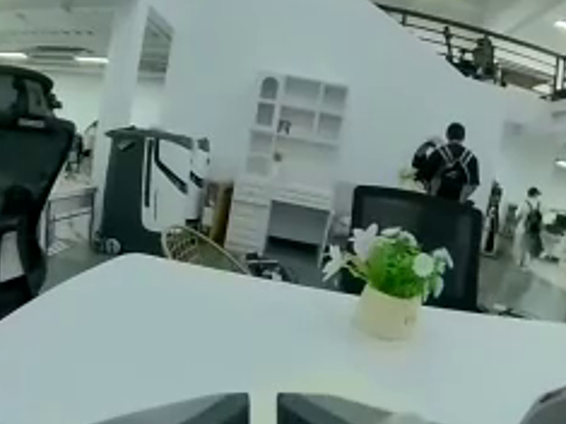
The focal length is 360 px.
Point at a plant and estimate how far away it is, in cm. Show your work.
Position in the image: (388, 258)
Edge pixels: (380, 293), (396, 230)
Apparent size = √((396 - 380)² + (293 - 230)²) = 65 px
Physical size ≈ 11.5 cm
Distance = focal length × physical size / apparent size = 360 × 11.5 / 65 = 63.7 cm
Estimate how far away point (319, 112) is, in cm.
376.4
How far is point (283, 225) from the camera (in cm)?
391.1
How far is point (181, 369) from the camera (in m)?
0.43
